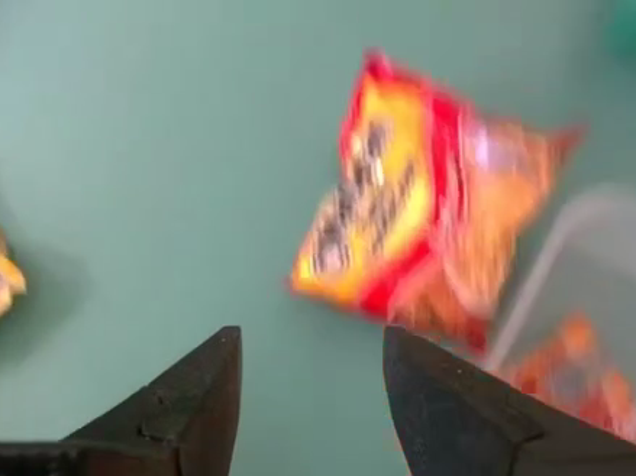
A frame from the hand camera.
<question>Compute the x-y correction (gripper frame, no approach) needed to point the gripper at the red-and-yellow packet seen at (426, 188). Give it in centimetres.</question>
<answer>right by 6.8 cm and up by 1.1 cm</answer>
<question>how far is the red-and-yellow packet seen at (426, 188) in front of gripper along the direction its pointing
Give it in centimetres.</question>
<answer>13.8 cm</answer>
